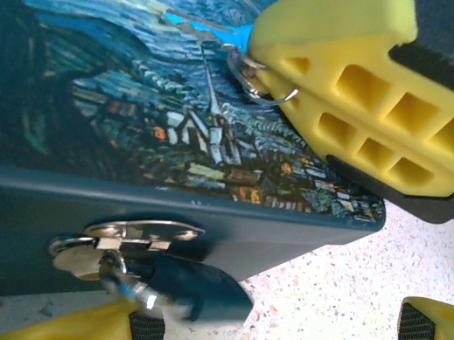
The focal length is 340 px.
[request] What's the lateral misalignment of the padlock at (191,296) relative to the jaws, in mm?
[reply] 19 millimeters to the left
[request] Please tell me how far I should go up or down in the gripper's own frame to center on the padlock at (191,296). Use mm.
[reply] 17 millimeters up
